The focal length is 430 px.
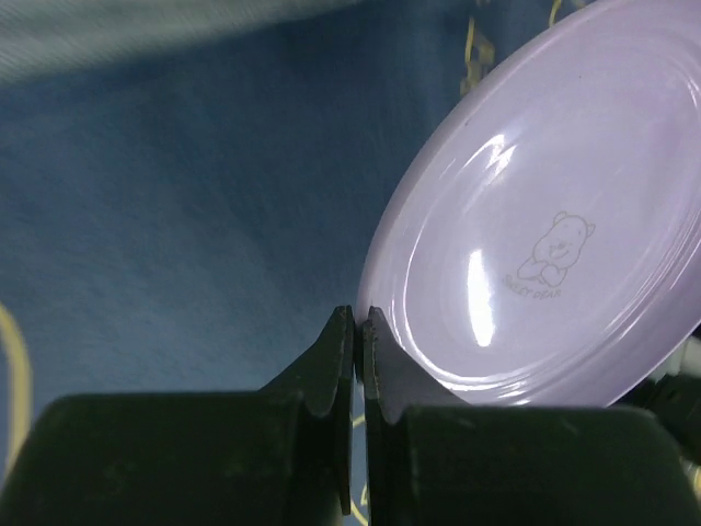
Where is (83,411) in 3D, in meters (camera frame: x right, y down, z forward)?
(-0.022, 0.012, 0.034)

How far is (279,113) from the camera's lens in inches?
8.13

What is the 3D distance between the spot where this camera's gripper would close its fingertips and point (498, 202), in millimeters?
64

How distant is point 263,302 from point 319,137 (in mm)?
94

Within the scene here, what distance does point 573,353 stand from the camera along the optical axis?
21.9 cm

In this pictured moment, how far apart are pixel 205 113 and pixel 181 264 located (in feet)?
0.232

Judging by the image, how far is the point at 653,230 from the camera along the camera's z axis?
7.78 inches

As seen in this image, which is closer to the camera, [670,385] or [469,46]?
[469,46]

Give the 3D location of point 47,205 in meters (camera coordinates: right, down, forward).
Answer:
(-0.122, -0.023, 0.167)

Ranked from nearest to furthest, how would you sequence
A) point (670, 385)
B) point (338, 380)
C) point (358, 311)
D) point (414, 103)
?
point (338, 380) → point (358, 311) → point (414, 103) → point (670, 385)

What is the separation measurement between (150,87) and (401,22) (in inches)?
5.27

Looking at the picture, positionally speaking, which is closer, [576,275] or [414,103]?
[576,275]

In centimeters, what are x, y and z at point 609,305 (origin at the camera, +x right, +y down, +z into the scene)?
(12.9, 2.1, 21.5)

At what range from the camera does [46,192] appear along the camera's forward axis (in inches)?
6.50

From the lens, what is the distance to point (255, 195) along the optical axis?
0.213 meters

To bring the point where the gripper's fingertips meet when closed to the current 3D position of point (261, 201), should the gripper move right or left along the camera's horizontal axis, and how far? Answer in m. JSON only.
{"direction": "left", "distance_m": 0.049}

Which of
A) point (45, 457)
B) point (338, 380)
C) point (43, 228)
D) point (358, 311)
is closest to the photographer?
point (45, 457)

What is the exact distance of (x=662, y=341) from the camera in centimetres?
21.8

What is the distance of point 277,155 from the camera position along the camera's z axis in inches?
8.38

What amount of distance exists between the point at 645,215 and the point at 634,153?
1.57 inches

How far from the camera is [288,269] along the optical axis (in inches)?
9.37

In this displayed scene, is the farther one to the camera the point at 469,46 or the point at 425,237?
the point at 469,46

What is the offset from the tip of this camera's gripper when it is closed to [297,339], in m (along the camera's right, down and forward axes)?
(-0.036, 0.026, 0.108)

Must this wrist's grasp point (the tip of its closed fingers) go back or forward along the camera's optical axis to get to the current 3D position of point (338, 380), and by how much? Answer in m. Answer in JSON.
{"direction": "back", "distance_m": 0.065}

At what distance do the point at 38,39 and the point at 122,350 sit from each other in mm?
131

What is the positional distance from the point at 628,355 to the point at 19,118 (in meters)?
0.291

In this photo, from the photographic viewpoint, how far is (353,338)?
4.55 inches
